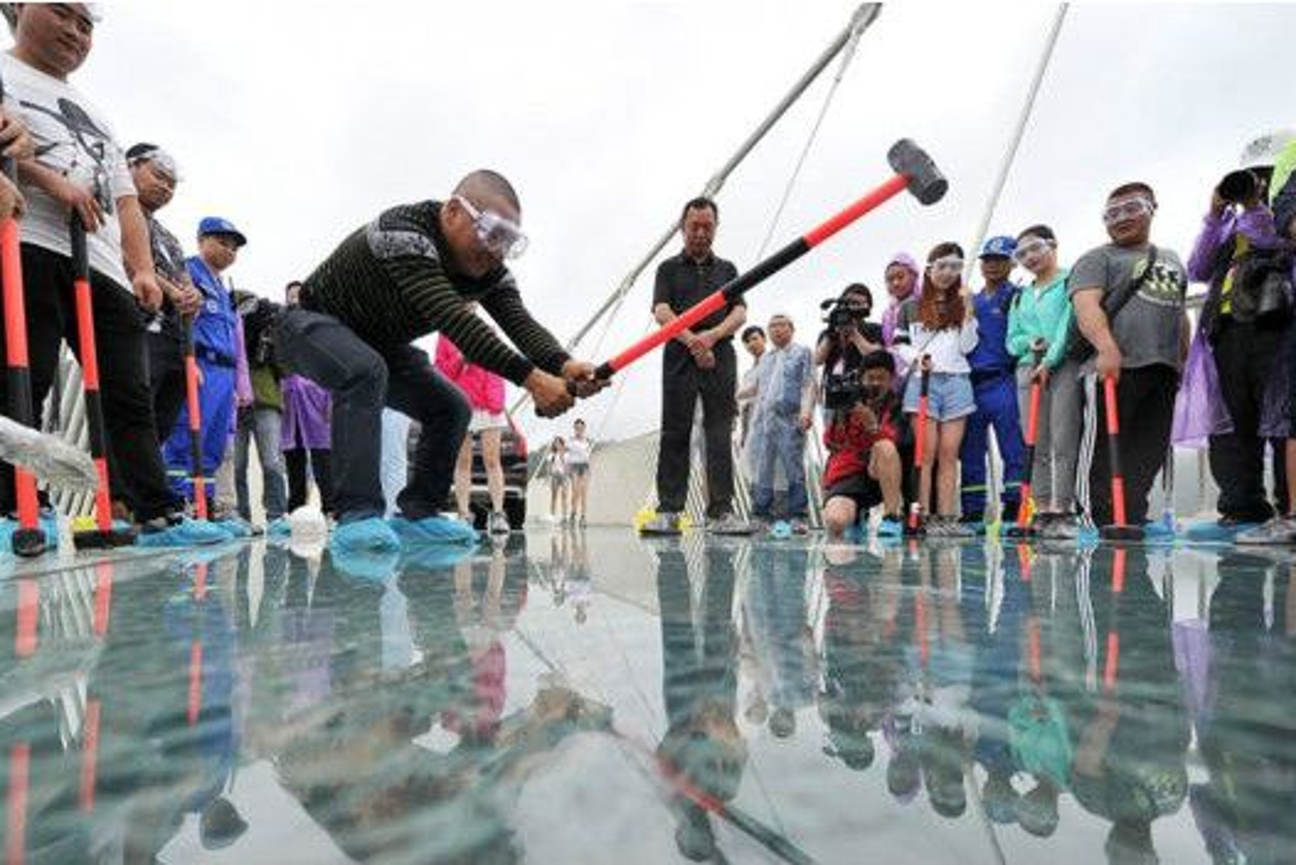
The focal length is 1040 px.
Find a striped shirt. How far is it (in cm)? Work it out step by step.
Location: (427, 296)
Opposite edges: (331, 255), (570, 358)
Span in the image = sqrt((570 - 331)^2 + (358 - 255)^2) = 260 px
Physical span ≈ 86.2 cm
Depth = focal length * physical span / span in the image = 1040 * 86.2 / 260 = 344.8 cm
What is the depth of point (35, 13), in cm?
308.6
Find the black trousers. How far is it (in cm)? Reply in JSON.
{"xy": [112, 365], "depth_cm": 340.8}
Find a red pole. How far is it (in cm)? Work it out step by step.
Location: (18, 383)
Opposite edges: (8, 218), (30, 555)
Span in the image = sqrt((30 - 8)^2 + (555 - 218)^2) = 338 px
Physical span ≈ 86.4 cm
Depth = focal length * physical span / span in the image = 1040 * 86.4 / 338 = 265.8 cm
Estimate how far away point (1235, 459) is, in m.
4.148
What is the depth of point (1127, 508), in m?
4.359
